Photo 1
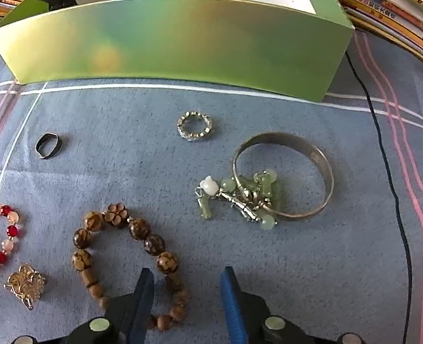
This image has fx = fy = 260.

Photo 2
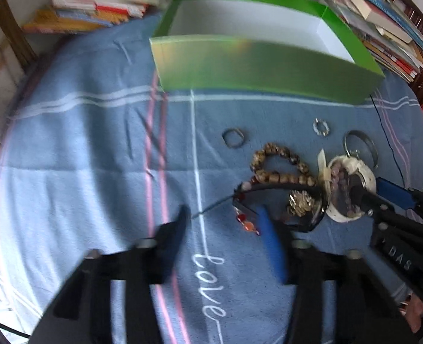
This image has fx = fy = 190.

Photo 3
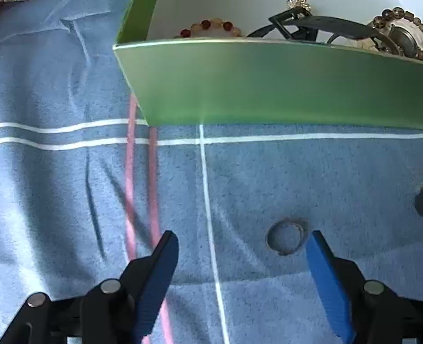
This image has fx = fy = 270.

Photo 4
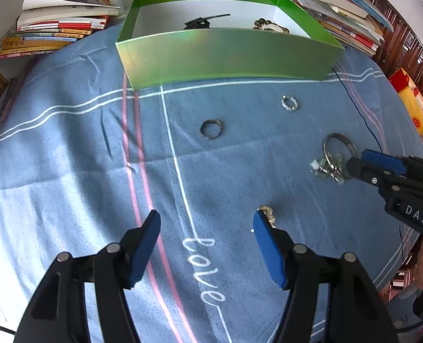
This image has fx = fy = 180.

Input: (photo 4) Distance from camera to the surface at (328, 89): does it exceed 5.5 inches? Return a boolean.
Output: True
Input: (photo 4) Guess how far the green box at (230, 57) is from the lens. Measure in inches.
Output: 6.6
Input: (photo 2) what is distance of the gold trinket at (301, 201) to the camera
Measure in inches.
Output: 5.5
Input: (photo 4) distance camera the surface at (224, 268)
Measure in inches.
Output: 5.4
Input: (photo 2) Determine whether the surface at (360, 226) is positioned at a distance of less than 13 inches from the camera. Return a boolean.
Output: True
